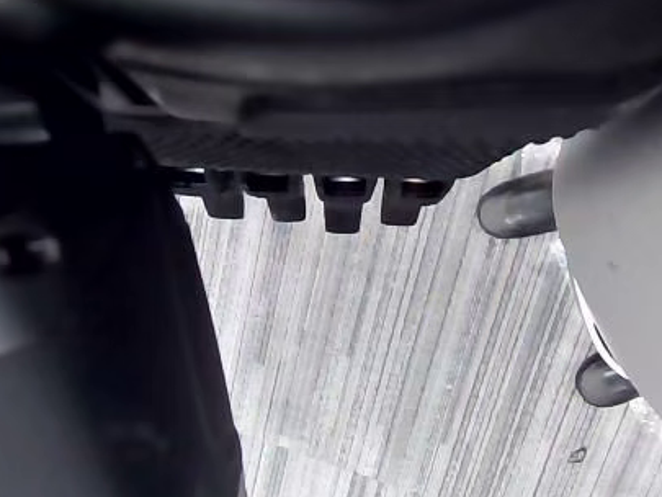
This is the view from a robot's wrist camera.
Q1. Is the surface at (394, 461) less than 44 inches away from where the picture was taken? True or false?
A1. True

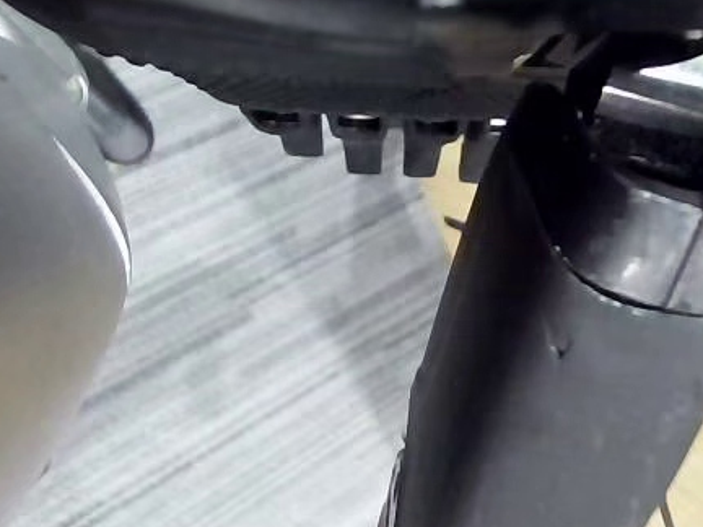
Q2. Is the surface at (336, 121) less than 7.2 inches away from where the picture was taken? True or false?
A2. True

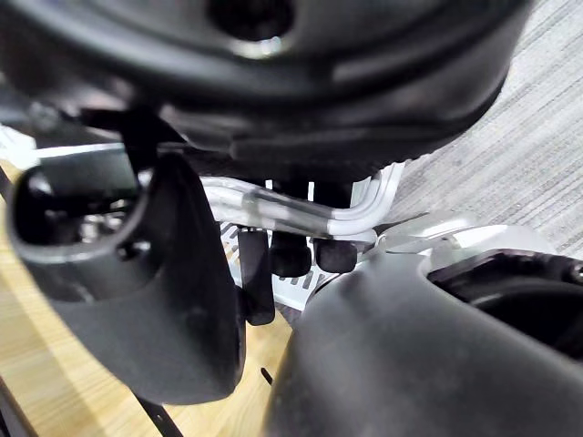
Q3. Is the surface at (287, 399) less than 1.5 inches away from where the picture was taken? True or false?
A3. False

